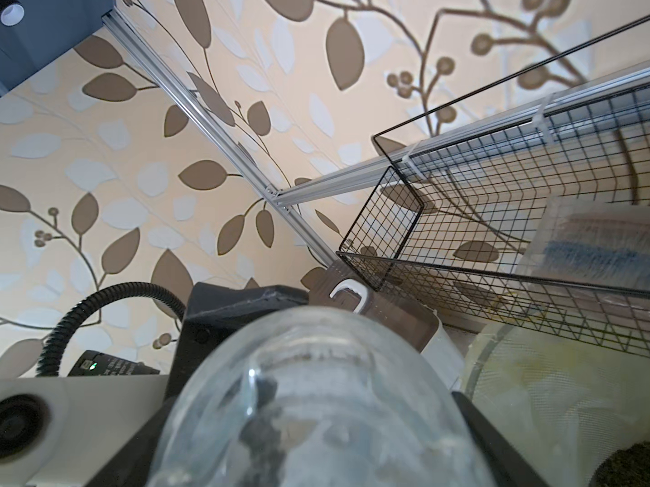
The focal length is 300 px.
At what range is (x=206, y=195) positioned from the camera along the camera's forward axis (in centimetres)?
79.2

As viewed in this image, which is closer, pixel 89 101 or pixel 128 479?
pixel 128 479

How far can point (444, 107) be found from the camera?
1.176ft

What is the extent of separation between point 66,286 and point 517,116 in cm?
84.8

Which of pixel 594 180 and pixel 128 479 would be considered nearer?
pixel 128 479

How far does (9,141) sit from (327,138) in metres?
0.652

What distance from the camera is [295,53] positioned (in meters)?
0.434

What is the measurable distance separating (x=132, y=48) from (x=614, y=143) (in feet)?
2.879

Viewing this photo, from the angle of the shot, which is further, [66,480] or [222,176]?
[222,176]

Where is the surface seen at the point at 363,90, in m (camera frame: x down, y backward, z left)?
(-0.192, -0.412, -0.050)

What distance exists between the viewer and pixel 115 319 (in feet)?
2.279

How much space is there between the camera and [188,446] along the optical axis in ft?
0.227

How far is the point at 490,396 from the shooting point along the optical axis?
0.334 metres

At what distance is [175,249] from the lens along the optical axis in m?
0.753

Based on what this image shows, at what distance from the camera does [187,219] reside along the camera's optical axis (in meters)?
0.767

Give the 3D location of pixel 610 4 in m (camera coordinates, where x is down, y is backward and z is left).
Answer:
(-0.158, -0.225, -0.200)

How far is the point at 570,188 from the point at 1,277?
956mm

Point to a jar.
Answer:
(314,413)
